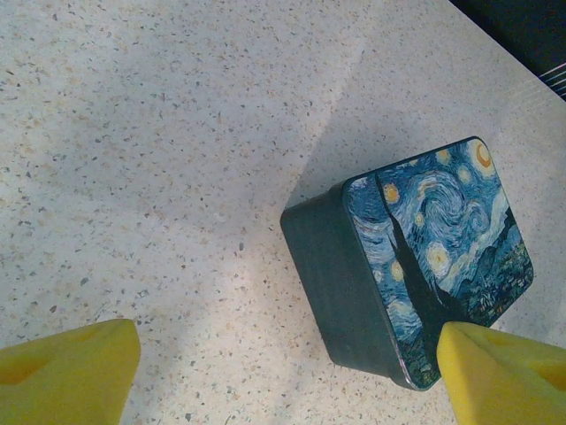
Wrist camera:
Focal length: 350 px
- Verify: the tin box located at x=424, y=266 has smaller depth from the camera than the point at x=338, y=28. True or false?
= True
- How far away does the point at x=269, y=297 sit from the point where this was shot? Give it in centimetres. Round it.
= 24
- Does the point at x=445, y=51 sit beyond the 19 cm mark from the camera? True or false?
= True
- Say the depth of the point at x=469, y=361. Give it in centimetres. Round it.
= 8
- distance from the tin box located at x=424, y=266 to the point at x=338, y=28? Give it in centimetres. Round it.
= 25
